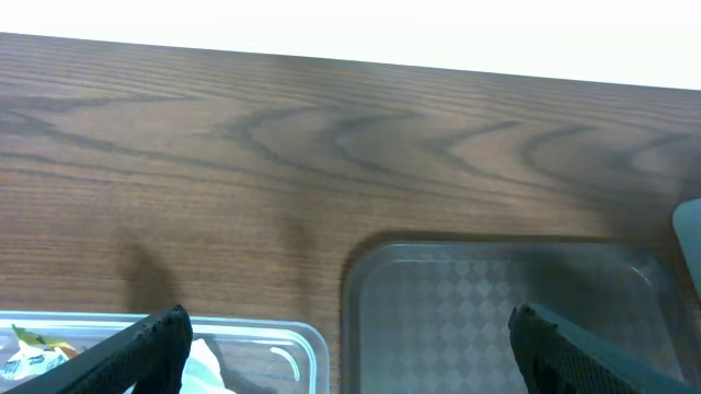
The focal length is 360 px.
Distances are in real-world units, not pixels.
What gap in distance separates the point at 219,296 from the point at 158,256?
0.062m

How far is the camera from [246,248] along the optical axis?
0.301 m

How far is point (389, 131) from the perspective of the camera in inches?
14.14

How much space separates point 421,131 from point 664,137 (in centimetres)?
27.9

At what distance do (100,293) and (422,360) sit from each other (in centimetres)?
25.9

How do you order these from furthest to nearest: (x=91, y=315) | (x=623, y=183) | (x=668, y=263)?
1. (x=623, y=183)
2. (x=668, y=263)
3. (x=91, y=315)

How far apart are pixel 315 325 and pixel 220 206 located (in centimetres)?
13.2

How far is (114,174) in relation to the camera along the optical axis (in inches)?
12.37

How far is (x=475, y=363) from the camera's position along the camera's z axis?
28.3 centimetres

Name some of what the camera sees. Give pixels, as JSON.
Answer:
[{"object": "clear tub", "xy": [296, 339]}]

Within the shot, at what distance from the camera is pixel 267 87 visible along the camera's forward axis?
14.41 inches

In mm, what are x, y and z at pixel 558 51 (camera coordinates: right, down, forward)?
(218, -155, 376)

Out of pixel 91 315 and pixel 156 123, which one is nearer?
pixel 91 315

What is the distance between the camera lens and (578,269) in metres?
0.320

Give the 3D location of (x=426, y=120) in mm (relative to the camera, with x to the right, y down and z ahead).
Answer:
(76, -79, 369)

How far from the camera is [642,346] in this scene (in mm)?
301

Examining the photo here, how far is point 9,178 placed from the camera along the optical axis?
0.996 ft

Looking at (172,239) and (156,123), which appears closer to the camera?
(172,239)
